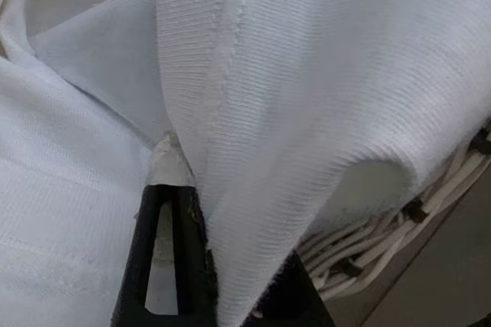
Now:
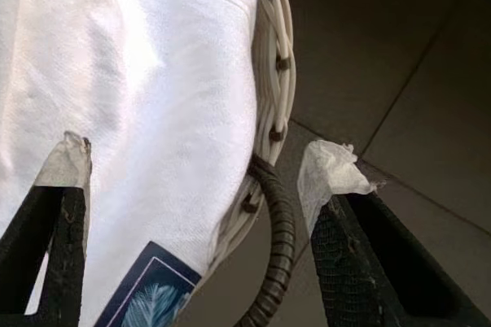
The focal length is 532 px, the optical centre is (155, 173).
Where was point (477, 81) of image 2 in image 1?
out of view
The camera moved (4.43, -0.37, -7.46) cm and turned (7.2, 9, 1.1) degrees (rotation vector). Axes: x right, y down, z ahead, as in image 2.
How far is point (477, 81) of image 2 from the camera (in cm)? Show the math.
Match in image 1: out of view, so can't triangulate
Depth by eye ≈ 64.8 cm
